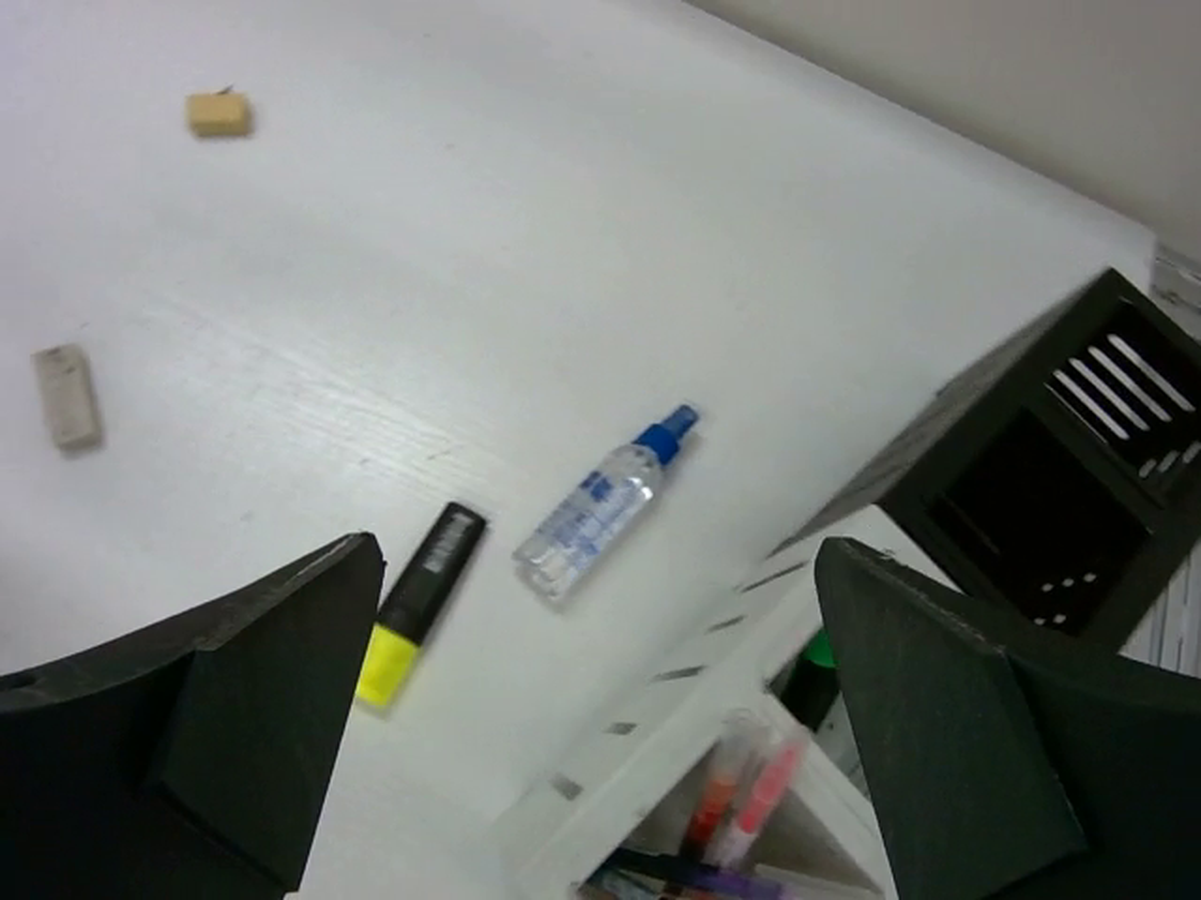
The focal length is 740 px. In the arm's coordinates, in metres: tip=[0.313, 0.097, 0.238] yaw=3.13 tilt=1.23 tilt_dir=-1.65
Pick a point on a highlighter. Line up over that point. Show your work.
Highlighter: at (419, 595)
Spot straight below the gripper: (519, 660)
Error right in the picture ≈ -0.051 m
Error up in the picture ≈ 0.028 m
Picture right, in the arm's axes = (cos(yaw), sin(yaw)) = (cos(3.13), sin(3.13)) = (-1.000, 0.012)
Picture up, in the arm's axes = (-sin(yaw), cos(yaw)) = (-0.012, -1.000)
Move = error right × picture right + error up × picture up = -0.051 × (-1.000, 0.012) + 0.028 × (-0.012, -1.000) = (0.051, -0.029) m
Goal = tip + move = (0.313, 0.097) + (0.051, -0.029) = (0.364, 0.068) m
Length of the move = √(0.051² + (-0.029)²) = 0.059 m
Lined up before moving (within 0.02 m)? 0.059 ≥ 0.02, so no
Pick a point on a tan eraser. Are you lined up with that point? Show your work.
Tan eraser: at (214, 113)
Spot straight below the gripper: (519, 660)
Error right in the picture ≈ -0.196 m
Error up in the picture ≈ 0.311 m
Picture right, in the arm's axes = (cos(yaw), sin(yaw)) = (cos(3.13), sin(3.13)) = (-1.000, 0.012)
Picture up, in the arm's axes = (-sin(yaw), cos(yaw)) = (-0.012, -1.000)
Move = error right × picture right + error up × picture up = -0.196 × (-1.000, 0.012) + 0.311 × (-0.012, -1.000) = (0.192, -0.313) m
Goal = tip + move = (0.313, 0.097) + (0.192, -0.313) = (0.505, -0.216) m
Length of the move = √(0.192² + (-0.313)²) = 0.367 m
Lined up (within 0.02 m)? 0.367 ≥ 0.02, so no
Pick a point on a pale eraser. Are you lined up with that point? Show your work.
Pale eraser: at (64, 379)
Spot straight below the gripper: (519, 660)
Error right in the picture ≈ -0.238 m
Error up in the picture ≈ 0.133 m
Picture right, in the arm's axes = (cos(yaw), sin(yaw)) = (cos(3.13), sin(3.13)) = (-1.000, 0.012)
Picture up, in the arm's axes = (-sin(yaw), cos(yaw)) = (-0.012, -1.000)
Move = error right × picture right + error up × picture up = -0.238 × (-1.000, 0.012) + 0.133 × (-0.012, -1.000) = (0.236, -0.136) m
Goal = tip + move = (0.313, 0.097) + (0.236, -0.136) = (0.549, -0.039) m
Length of the move = √(0.236² + (-0.136)²) = 0.272 m
Lined up (within 0.02 m)? 0.272 ≥ 0.02, so no
